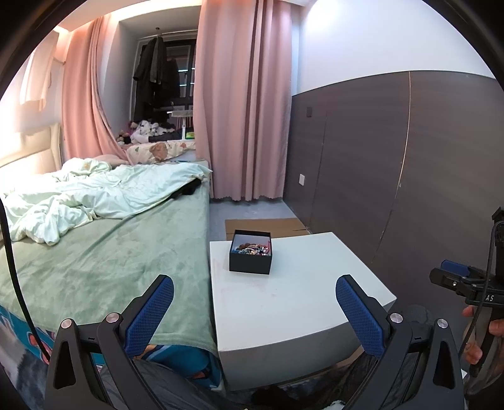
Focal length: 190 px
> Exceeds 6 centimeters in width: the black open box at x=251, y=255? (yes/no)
yes
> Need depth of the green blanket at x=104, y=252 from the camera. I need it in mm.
around 471 millimeters
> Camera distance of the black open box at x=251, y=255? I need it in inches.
around 17.9 inches
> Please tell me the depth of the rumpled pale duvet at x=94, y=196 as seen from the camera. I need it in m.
around 0.661 meters
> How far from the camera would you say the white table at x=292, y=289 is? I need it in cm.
around 43.2 centimeters
